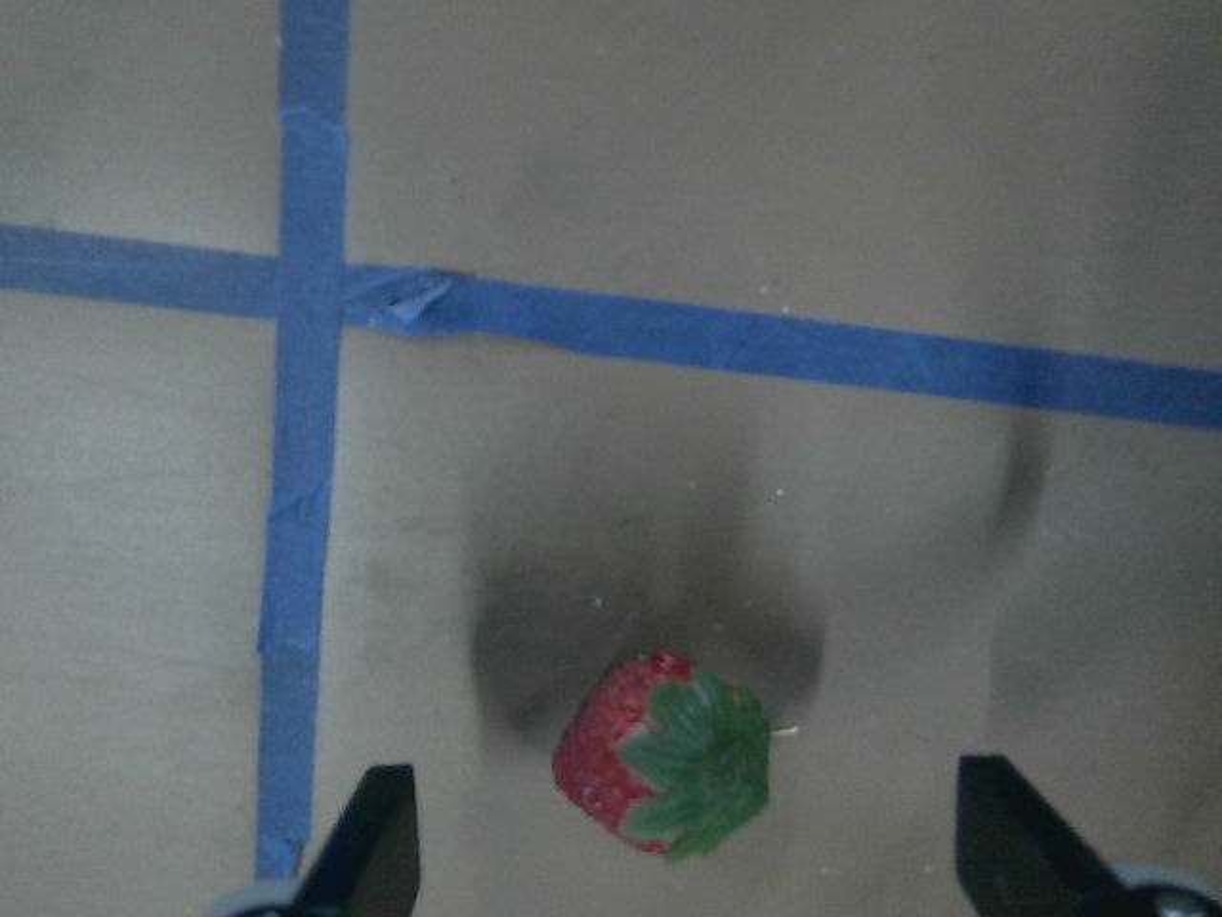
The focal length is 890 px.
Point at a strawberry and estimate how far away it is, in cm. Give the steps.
Position in the image: (659, 759)
Edges: (586, 699), (756, 813)
Span in the image = √((756 − 586)² + (813 − 699)²) = 205 px
Actual span ≈ 3.2 cm
Distance from the camera = focal length × actual span ÷ span in the image = 890 × 3.2 ÷ 205 = 13.9 cm
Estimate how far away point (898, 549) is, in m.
0.16
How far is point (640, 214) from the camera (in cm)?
14.0
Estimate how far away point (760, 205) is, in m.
0.14
